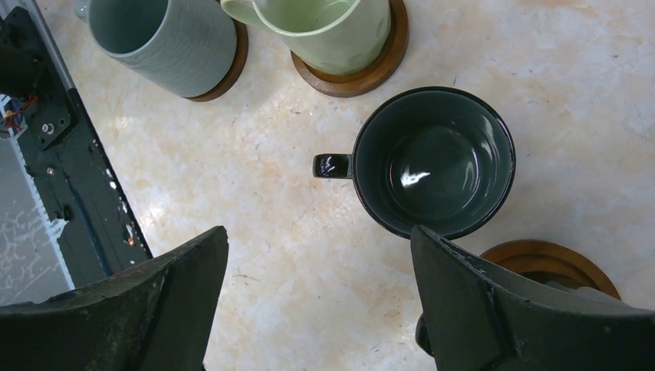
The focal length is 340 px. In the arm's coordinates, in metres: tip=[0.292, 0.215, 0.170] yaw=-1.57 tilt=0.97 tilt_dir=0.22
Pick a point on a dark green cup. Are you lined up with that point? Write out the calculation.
Dark green cup: pixel (433, 158)
Spot straight below the gripper: (374, 221)
Gap right in the image ≈ 0.052 m
Gap up in the image ≈ 0.052 m
Image right, in the arm's axes = (cos(yaw), sin(yaw)) = (cos(-1.57), sin(-1.57)) = (0.001, -1.000)
Image up, in the arm's axes = (-sin(yaw), cos(yaw)) = (1.000, 0.001)
Move = gap right · image right + gap up · image up = 0.052 · (0.001, -1.000) + 0.052 · (1.000, 0.001) = (0.052, -0.052) m
Target = tip + move = (0.292, 0.215) + (0.052, -0.052) = (0.344, 0.163) m
Distance to move = √(0.052² + (-0.052)²) = 0.074 m
Lined up (within 0.02 m)? 0.074 ≥ 0.02, so no
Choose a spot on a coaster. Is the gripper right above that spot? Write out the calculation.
Coaster: pixel (371, 69)
Spot straight below the gripper: (374, 221)
Gap right in the image ≈ 0.002 m
Gap up in the image ≈ 0.131 m
Image right, in the arm's axes = (cos(yaw), sin(yaw)) = (cos(-1.57), sin(-1.57)) = (0.001, -1.000)
Image up, in the arm's axes = (-sin(yaw), cos(yaw)) = (1.000, 0.001)
Move = gap right · image right + gap up · image up = 0.002 · (0.001, -1.000) + 0.131 · (1.000, 0.001) = (0.131, -0.002) m
Target = tip + move = (0.292, 0.215) + (0.131, -0.002) = (0.423, 0.213) m
Distance to move = √(0.131² + (-0.002)²) = 0.131 m
Lined up (within 0.02 m)? 0.131 ≥ 0.02, so no
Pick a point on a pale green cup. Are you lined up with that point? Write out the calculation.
Pale green cup: pixel (332, 31)
Spot straight below the gripper: (374, 221)
Gap right in the image ≈ -0.010 m
Gap up in the image ≈ 0.125 m
Image right, in the arm's axes = (cos(yaw), sin(yaw)) = (cos(-1.57), sin(-1.57)) = (0.001, -1.000)
Image up, in the arm's axes = (-sin(yaw), cos(yaw)) = (1.000, 0.001)
Move = gap right · image right + gap up · image up = -0.010 · (0.001, -1.000) + 0.125 · (1.000, 0.001) = (0.125, 0.010) m
Target = tip + move = (0.292, 0.215) + (0.125, 0.010) = (0.417, 0.225) m
Distance to move = √(0.125² + 0.010²) = 0.125 m
Lined up (within 0.02 m)? 0.125 ≥ 0.02, so no
